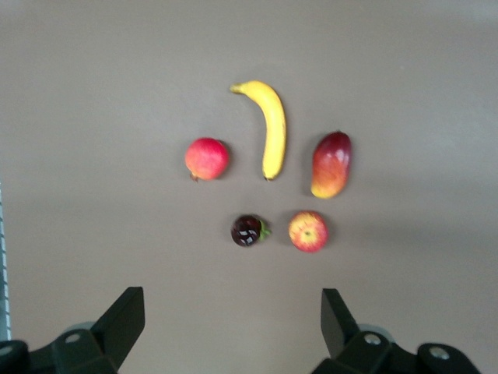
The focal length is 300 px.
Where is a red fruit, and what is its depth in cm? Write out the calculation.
Pixel: (206, 156)
Endpoints: (185, 159), (228, 159)
Span in pixels = 228 - 185 = 43 px
Actual span ≈ 7.8 cm
Distance = focal length * actual span / span in pixels = 300 * 7.8 / 43 = 54.4 cm
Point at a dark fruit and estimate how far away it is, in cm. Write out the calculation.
Pixel: (247, 230)
Endpoints: (234, 240), (261, 220)
Span in pixels = sqrt((261 - 234)^2 + (240 - 220)^2) = 34 px
Actual span ≈ 6.3 cm
Distance = focal length * actual span / span in pixels = 300 * 6.3 / 34 = 55.6 cm
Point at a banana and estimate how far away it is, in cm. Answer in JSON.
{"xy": [258, 91], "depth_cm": 54.4}
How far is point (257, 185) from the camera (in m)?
0.602
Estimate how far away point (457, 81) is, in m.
0.524
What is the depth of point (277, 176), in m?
0.594
